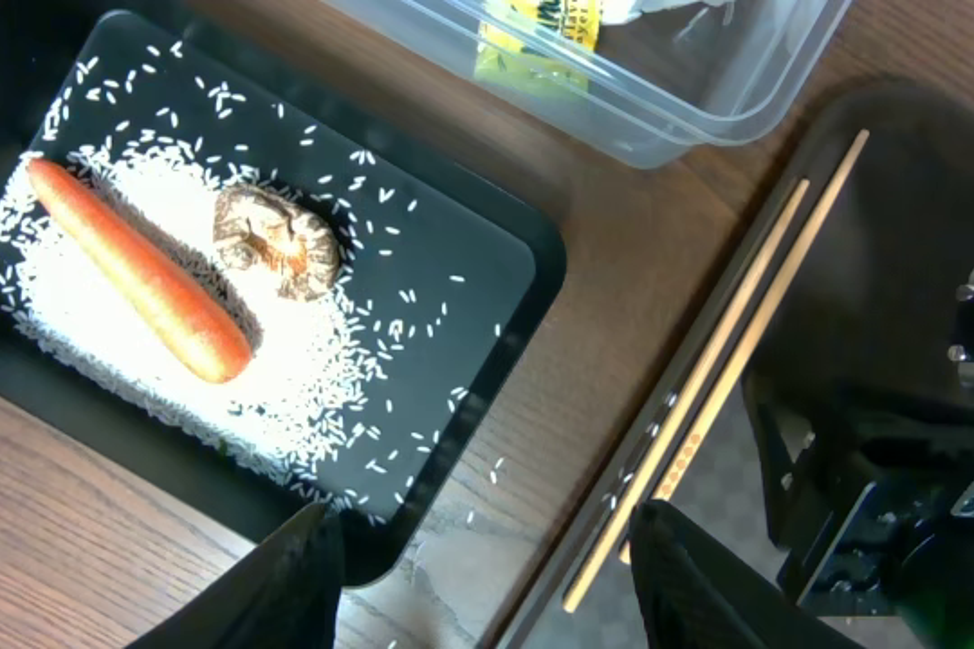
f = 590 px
**how far ahead along the gripper direction is the black tray near [27, 44]
In metres, please.**
0.226 m

**Relative to where the hand is now, is the black tray near [27, 44] left or right?**
left

**In this wrist-cam shot, is the orange carrot near [197, 330] on the left or the right side of the fingers?**
left

**Would moving the gripper 0.4 m in its pointing direction leave it still before the orange carrot near [197, 330]?**
nope

